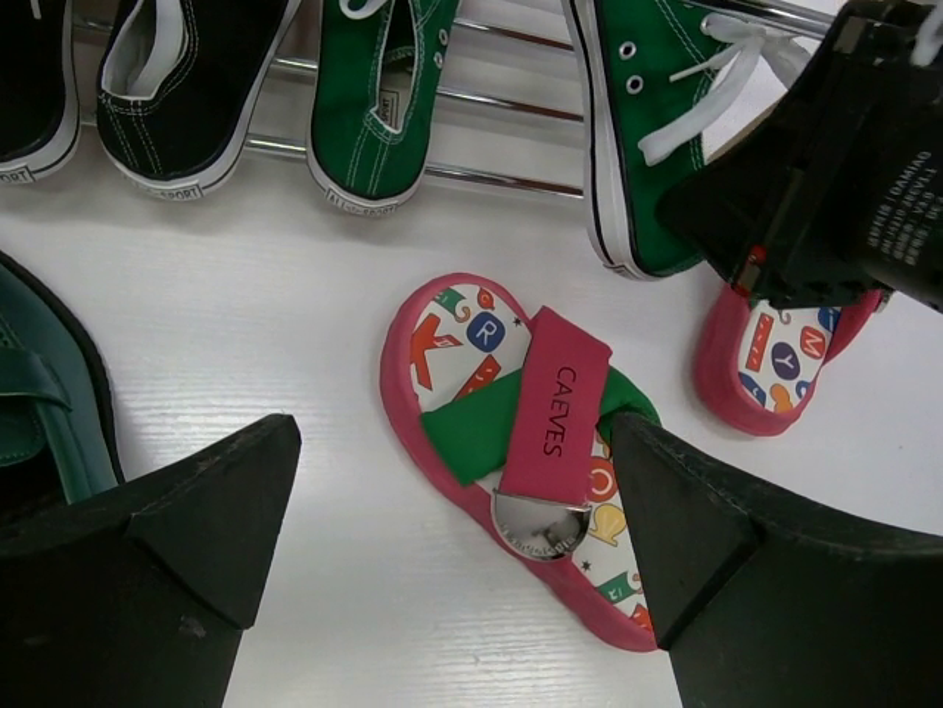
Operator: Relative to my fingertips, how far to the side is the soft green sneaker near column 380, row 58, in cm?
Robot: left by 4.3
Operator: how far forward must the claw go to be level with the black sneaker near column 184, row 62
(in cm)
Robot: 18.1
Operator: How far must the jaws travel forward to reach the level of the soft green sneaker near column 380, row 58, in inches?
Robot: 9.0
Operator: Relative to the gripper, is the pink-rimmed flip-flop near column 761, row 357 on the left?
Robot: No
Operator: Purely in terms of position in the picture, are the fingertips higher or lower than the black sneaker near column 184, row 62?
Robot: Lower
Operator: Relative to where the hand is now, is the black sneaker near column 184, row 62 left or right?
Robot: left
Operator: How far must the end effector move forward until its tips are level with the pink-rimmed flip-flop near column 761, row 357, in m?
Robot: 0.161
